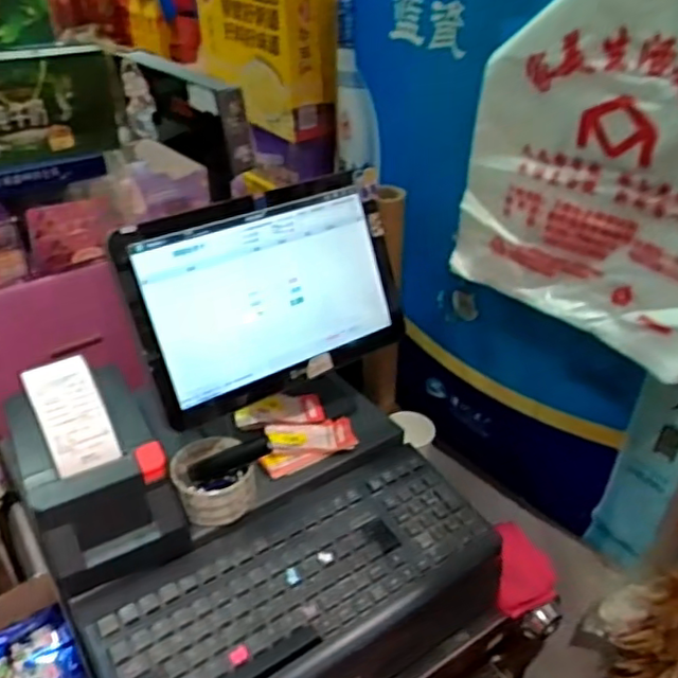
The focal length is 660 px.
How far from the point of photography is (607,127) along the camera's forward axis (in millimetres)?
606

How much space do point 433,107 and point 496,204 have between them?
15.9 cm

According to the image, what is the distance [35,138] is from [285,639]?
186.6cm

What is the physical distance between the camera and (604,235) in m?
0.658

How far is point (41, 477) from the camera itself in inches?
24.15

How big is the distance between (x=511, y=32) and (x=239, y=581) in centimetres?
59.4

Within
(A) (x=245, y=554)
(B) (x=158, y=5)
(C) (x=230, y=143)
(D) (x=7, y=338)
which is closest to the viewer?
(C) (x=230, y=143)

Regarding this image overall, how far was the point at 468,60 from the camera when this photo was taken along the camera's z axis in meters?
0.721

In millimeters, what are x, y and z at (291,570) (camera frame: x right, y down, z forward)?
(-45, 223, 638)

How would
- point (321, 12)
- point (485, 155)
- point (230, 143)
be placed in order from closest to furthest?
point (230, 143), point (485, 155), point (321, 12)

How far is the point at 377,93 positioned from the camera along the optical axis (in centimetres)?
89.0

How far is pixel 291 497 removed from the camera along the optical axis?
2.319 feet

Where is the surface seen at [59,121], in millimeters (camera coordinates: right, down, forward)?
(-839, -655, 2025)

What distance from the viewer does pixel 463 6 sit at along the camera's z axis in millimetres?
716

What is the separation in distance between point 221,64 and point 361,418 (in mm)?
678

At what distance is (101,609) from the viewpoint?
594mm

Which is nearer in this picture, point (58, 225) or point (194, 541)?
point (194, 541)

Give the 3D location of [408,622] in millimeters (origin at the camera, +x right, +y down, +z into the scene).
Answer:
(69, 283, 659)

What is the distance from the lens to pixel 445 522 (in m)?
0.695

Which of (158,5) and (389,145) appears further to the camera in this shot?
(158,5)

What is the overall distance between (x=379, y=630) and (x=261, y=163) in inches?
30.47

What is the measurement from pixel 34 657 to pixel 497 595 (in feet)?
1.600

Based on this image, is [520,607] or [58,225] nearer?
[520,607]
